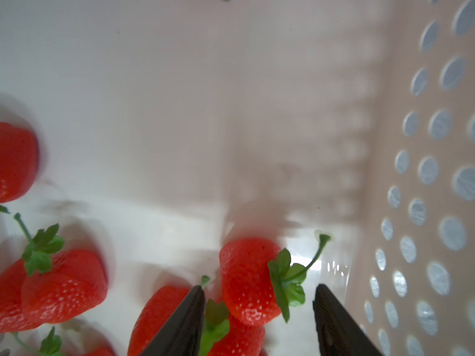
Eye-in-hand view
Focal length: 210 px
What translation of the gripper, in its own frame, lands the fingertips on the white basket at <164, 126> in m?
0.055 left; 0.061 up; 0.054 forward
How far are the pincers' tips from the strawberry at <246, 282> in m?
0.017
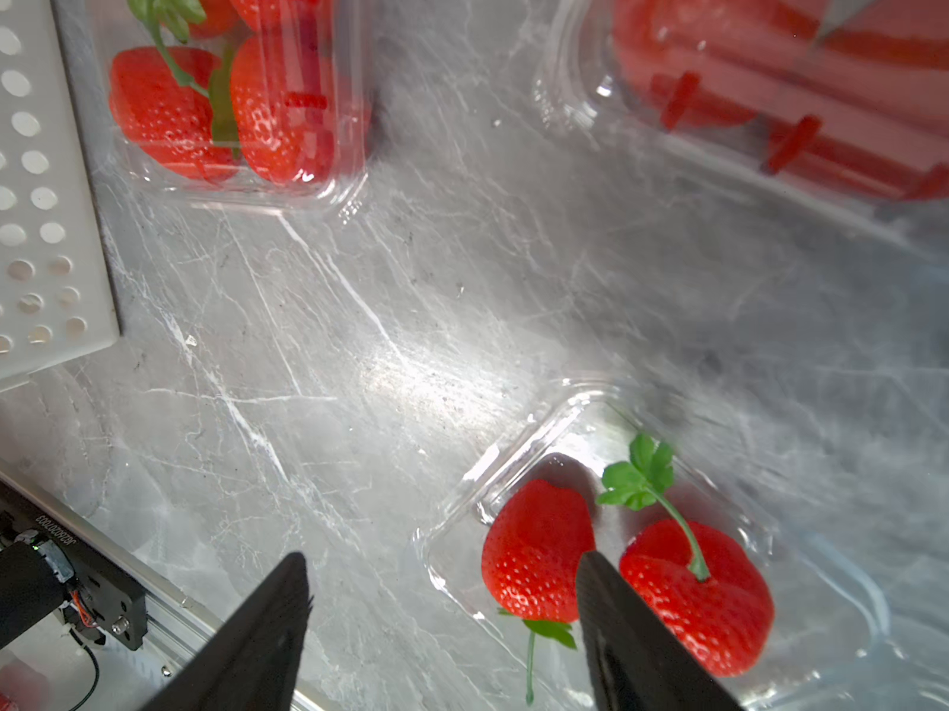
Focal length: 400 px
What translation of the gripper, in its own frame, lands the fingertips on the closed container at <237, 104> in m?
0.061 left; 0.095 up; 0.070 forward
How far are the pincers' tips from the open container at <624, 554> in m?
0.069
